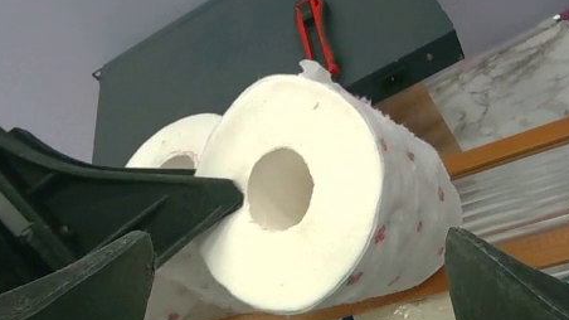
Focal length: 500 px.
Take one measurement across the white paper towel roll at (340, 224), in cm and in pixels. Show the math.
True size ≈ 14.7 cm
Endpoints: (209, 140), (424, 279)
Size in the image = √((424 − 209)² + (279 − 140)²) = 256 px
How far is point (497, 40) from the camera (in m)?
0.827
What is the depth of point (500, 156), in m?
0.359
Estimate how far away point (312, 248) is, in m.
0.222
